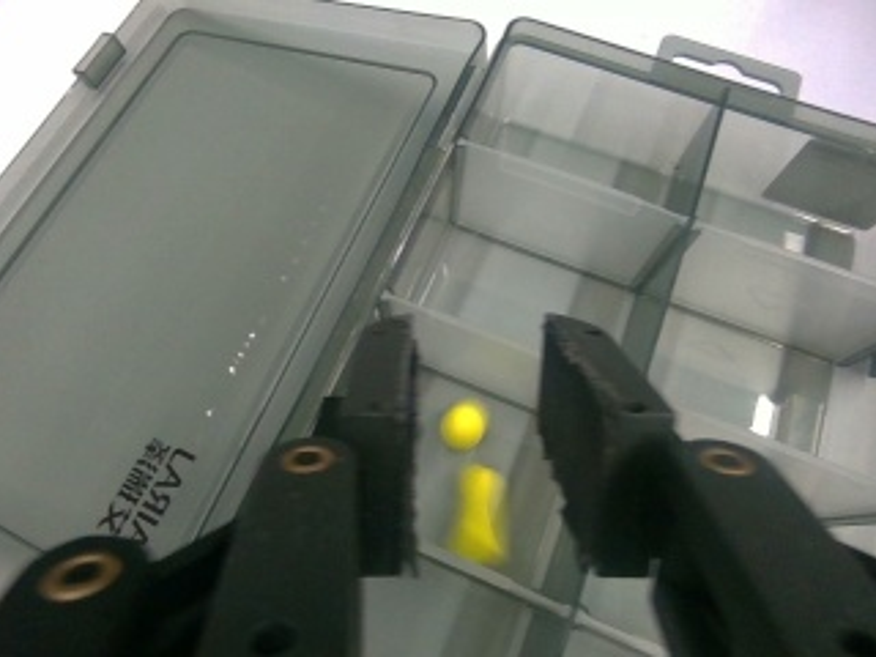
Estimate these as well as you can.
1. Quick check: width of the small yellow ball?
That'd be about 0.4 inches.
